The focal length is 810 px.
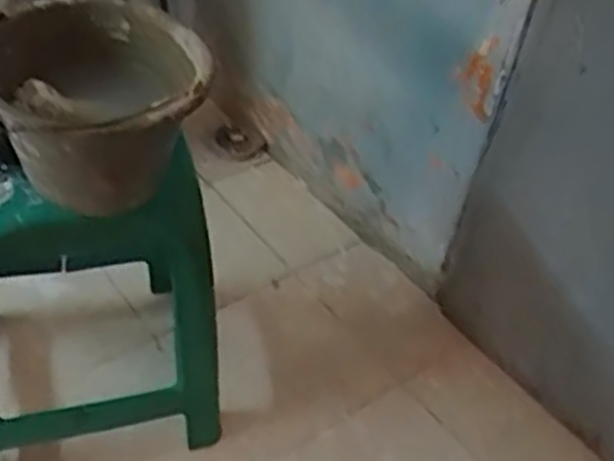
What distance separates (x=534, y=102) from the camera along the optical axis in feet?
3.849

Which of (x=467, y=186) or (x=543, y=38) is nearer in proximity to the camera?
(x=543, y=38)

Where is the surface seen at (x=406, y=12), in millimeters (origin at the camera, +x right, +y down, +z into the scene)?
(165, -363, 1351)

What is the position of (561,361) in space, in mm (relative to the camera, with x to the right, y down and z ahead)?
(436, 226, 1396)

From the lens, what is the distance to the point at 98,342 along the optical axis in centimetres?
135.2

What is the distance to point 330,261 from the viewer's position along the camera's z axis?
5.158 feet

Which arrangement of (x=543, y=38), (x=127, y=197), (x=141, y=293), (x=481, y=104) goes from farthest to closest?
(x=141, y=293), (x=481, y=104), (x=543, y=38), (x=127, y=197)

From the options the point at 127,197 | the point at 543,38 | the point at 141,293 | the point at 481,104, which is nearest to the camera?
the point at 127,197

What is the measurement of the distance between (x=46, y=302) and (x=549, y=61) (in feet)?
2.936

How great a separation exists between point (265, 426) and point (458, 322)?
0.433m

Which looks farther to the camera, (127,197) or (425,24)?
(425,24)

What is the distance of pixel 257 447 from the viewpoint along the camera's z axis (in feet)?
4.102

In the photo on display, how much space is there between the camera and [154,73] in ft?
3.031

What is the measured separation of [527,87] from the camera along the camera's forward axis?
1.176 metres

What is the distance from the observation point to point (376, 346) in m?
1.409

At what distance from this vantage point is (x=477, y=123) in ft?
4.251

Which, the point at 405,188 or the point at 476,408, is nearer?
the point at 476,408

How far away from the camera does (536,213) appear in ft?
4.334

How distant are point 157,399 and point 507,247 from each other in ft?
2.070

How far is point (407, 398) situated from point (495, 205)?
35.1 cm

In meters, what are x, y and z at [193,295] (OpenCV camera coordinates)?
(-0.144, 0.082, 1.023)

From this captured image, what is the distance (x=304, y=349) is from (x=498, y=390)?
1.096 ft

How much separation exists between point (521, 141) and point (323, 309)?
466 mm
